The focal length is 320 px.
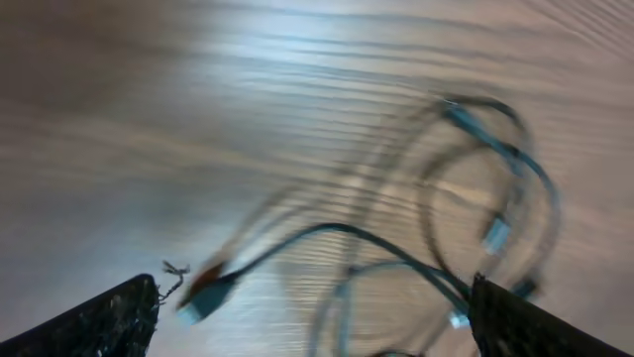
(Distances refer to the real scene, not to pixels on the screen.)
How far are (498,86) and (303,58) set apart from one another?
138 mm

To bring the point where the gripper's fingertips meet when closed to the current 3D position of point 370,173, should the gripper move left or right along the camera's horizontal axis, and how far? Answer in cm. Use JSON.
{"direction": "right", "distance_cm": 3.5}

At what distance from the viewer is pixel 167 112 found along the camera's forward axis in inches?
6.15

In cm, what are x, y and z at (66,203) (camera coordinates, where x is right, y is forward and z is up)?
(-12.3, 15.6, -1.2)

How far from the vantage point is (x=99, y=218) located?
0.164 metres

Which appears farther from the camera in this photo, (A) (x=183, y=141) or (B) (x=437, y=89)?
(B) (x=437, y=89)

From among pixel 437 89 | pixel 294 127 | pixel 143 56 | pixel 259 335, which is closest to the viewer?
pixel 143 56

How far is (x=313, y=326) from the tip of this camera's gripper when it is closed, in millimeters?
164

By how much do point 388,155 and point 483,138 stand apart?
7.7 centimetres

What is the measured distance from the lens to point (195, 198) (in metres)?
0.176

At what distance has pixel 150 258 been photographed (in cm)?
18.0

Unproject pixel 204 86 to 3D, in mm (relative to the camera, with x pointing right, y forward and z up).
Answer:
(-56, 158, 45)

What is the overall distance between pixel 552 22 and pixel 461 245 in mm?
170

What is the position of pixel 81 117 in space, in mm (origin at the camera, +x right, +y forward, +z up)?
(-108, 146, 28)

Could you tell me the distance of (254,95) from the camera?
0.547 ft

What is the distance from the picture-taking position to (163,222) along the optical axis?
175 mm

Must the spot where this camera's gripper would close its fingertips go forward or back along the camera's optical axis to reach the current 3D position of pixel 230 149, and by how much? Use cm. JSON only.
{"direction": "forward", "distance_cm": 7.7}

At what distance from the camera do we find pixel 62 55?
13.5cm

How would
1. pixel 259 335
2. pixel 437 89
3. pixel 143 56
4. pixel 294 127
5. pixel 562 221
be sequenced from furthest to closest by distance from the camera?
pixel 562 221
pixel 259 335
pixel 437 89
pixel 294 127
pixel 143 56

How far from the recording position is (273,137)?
0.178 meters

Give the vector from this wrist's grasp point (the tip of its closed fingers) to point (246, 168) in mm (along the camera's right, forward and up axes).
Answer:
(-39, 84, 40)

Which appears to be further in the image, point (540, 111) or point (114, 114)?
point (540, 111)

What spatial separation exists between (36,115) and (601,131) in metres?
0.384

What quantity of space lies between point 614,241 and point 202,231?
41.2cm

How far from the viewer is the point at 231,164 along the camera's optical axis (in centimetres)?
17.6

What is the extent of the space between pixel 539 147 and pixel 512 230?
0.244 ft

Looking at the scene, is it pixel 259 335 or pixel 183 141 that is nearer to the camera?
pixel 183 141
